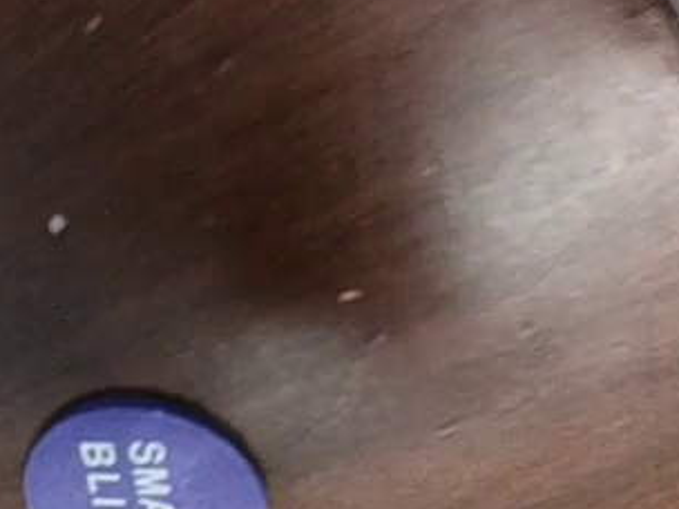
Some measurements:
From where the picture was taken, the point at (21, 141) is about 108 mm away.
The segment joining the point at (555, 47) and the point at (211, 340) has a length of 72 mm.
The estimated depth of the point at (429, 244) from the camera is 118 mm.
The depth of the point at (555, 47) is 107 mm.
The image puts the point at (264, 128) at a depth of 110 mm.
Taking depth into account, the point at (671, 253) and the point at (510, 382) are 36 mm apart.
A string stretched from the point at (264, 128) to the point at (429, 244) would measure 32 mm.
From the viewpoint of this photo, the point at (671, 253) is 121 mm away.
